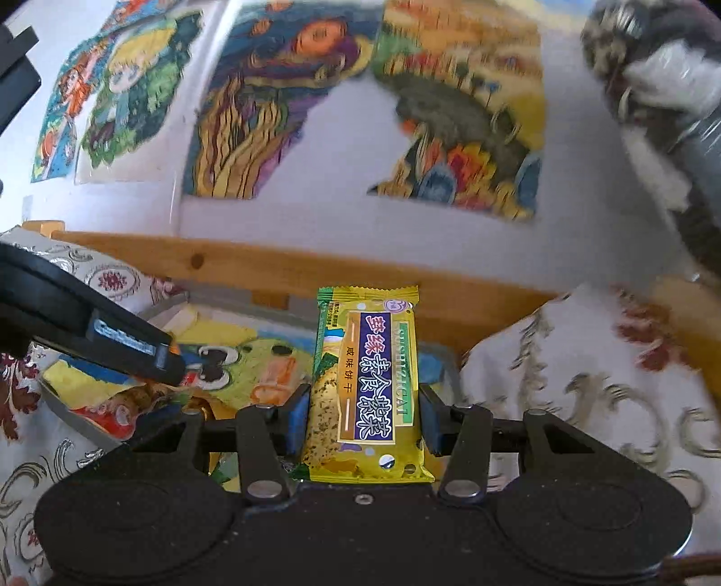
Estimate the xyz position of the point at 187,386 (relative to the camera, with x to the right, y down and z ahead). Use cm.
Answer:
(-17.0, 7.2, 28.6)

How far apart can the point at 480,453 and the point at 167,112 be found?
630mm

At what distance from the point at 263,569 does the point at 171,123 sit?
612 millimetres

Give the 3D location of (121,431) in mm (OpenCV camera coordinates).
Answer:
(-168, 83, 177)

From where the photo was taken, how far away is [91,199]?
0.47 meters

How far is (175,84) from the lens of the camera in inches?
16.46

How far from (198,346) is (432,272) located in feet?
0.95

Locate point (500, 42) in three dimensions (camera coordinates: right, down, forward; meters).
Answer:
(0.215, -0.424, 0.374)

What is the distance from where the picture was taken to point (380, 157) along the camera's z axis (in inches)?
17.03

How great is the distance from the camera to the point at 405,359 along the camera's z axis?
5.78 inches

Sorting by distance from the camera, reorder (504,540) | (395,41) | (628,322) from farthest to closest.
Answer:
(395,41), (628,322), (504,540)

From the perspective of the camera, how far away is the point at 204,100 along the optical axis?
42.3 centimetres

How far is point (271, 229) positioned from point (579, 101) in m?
0.53

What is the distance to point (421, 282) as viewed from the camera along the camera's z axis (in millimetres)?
392

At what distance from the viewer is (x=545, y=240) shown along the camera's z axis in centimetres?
43.4

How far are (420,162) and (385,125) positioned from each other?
0.07 metres

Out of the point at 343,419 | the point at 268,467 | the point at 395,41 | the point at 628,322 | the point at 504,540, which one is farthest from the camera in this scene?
the point at 395,41

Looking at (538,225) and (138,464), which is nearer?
(138,464)

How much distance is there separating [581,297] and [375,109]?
0.36m

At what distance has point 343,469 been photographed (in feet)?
0.38

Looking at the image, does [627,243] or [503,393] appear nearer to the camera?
[503,393]

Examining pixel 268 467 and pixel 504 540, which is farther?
pixel 268 467

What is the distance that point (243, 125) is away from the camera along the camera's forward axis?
0.43m
